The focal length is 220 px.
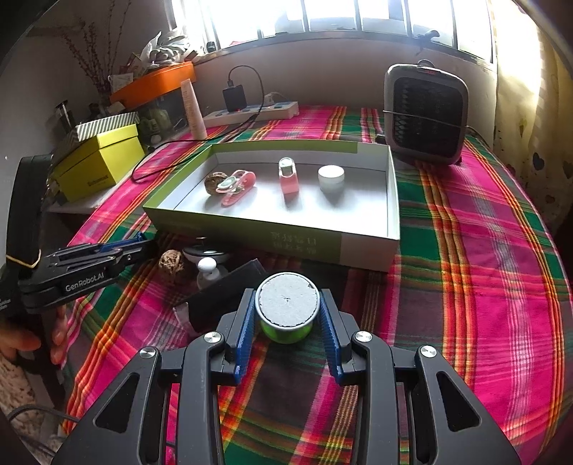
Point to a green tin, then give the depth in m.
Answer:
[288, 307], 0.109 m

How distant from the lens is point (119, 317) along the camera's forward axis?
6.01 inches

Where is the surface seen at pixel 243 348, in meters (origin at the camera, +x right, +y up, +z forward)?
(-0.016, -0.042, 0.077)

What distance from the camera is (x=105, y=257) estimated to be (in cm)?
12.6

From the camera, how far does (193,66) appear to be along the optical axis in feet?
1.56

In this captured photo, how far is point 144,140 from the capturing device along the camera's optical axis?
52.4 cm

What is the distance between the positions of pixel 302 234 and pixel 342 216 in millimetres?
64

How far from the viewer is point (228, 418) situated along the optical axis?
0.314 ft

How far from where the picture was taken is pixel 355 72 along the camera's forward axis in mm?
431

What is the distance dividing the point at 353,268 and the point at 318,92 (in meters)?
0.55

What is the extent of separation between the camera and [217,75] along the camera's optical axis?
522 millimetres

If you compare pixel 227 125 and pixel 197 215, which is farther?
pixel 227 125

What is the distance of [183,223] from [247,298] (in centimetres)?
11.8

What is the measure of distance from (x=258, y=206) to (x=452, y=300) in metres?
0.20

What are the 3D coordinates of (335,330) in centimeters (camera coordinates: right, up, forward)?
(2.0, -3.6, 8.2)

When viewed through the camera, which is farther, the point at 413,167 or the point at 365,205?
the point at 413,167

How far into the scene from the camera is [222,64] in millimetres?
493
